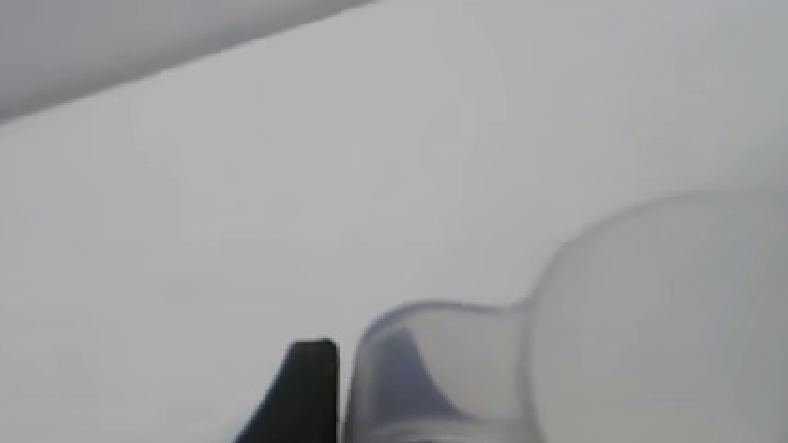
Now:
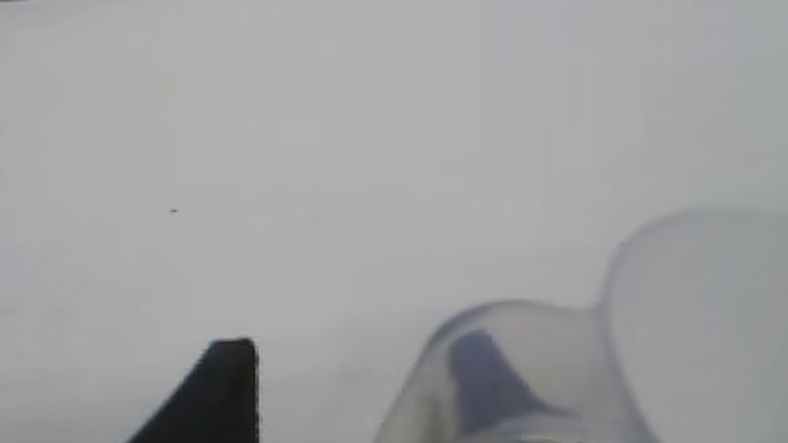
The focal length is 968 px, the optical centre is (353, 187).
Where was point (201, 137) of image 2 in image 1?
[86, 254]
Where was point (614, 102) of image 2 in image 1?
[504, 119]
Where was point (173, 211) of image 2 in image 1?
[59, 340]
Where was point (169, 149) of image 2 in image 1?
[54, 274]
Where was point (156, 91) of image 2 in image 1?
[39, 214]
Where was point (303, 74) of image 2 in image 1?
[186, 162]
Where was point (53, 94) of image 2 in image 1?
out of view
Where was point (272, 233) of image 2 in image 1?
[161, 342]
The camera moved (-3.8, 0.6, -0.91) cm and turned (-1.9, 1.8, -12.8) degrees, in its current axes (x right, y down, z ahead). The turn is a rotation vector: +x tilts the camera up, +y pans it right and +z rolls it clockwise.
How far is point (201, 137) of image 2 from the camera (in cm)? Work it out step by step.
Same point in image 1: (86, 254)
Lens distortion: small
With the camera's turn undone = (86, 254) rotated by (1.9, -1.8, 12.8) degrees = (49, 158)
Disparity in x = 49 − 201 = -152 px
Pixels from centre = 49 − 353 = -304 px
Depth = (focal length × move right − pixels from centre × move ahead) / disparity = (968 × (-3.8) − (-304) × (-0.91)) / (-152) = (-3678.4 − 276.64) / (-152) = -3955.04 / (-152) = 26.0 cm
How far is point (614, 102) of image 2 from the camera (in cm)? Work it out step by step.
Same point in image 1: (504, 119)
Lens distortion: small
With the camera's turn undone = (504, 119) rotated by (1.9, -1.8, 12.8) degrees = (488, 119)
Disparity in x = 488 − 614 = -126 px
Pixels from centre = 488 − 353 = 135 px
Depth = (focal length × move right − pixels from centre × move ahead) / disparity = (968 × (-3.8) − 135 × (-0.91)) / (-126) = (-3678.4 − (-122.85)) / (-126) = -3555.55 / (-126) = 28.2 cm
